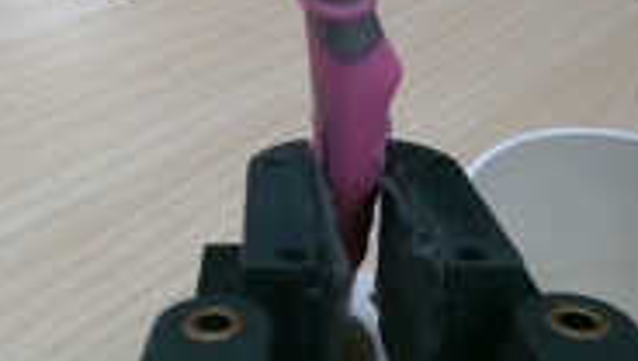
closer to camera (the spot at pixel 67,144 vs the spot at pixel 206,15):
the spot at pixel 67,144
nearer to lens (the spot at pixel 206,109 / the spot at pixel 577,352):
the spot at pixel 577,352
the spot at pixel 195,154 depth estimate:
11.9 in
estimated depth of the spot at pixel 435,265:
3.1 in
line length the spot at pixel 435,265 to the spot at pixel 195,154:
9.2 in
